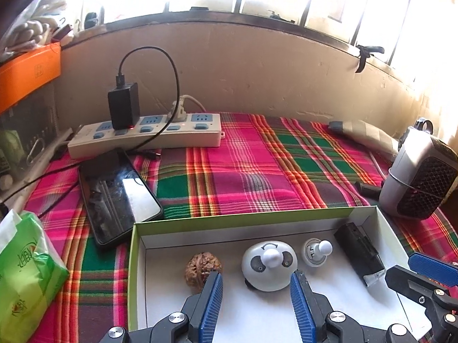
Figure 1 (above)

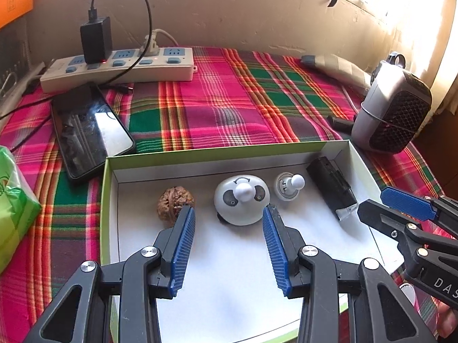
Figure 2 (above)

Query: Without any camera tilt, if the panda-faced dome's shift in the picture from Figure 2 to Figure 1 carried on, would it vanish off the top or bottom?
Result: bottom
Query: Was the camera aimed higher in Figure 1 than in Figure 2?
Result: yes
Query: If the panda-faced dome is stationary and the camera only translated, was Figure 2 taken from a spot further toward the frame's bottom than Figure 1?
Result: yes
